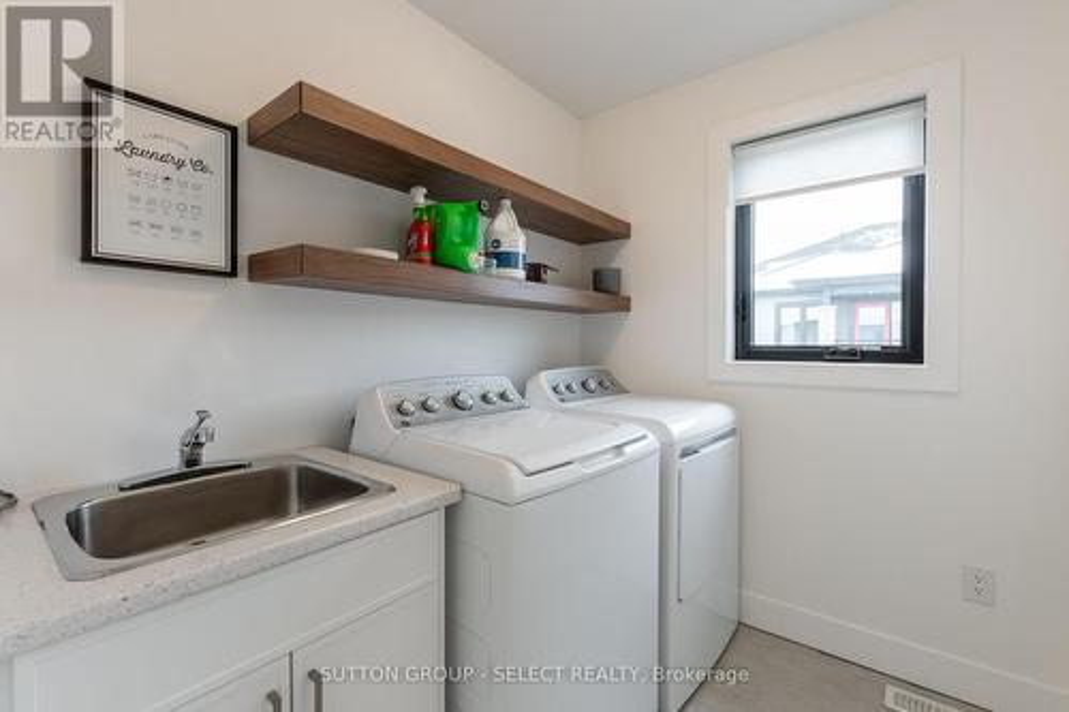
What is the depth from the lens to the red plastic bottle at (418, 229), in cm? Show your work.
Opposite edges: (422, 186), (417, 262)
True size across the view ≈ 24.7 cm
Size in pixels = √((422 − 417)² + (262 − 186)²) = 76 px
Focal length ≈ 480 px
Depth = focal length × true size / size in pixels = 480 × 24.7 / 76 = 156.0 cm
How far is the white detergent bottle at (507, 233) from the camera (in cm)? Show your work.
Opposite edges: (505, 198), (505, 276)
True size across the view ≈ 28.5 cm
Size in pixels = 276 − 198 = 78 px
Depth = focal length × true size / size in pixels = 480 × 28.5 / 78 = 175.4 cm
